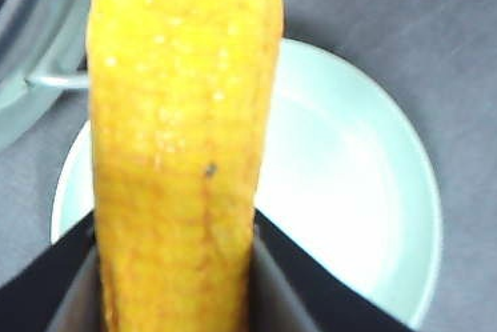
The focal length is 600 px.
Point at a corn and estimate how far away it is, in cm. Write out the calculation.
Position in the image: (185, 15)
Edges: (93, 175), (257, 175)
Size in pixels = 257 - 93 = 164 px
Physical size ≈ 2.9 cm
Distance from the camera = focal length · physical size / size in pixels = 600 · 2.9 / 164 = 10.6 cm
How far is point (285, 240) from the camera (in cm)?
11.3
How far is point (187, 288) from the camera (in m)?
0.10
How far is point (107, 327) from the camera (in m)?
0.11
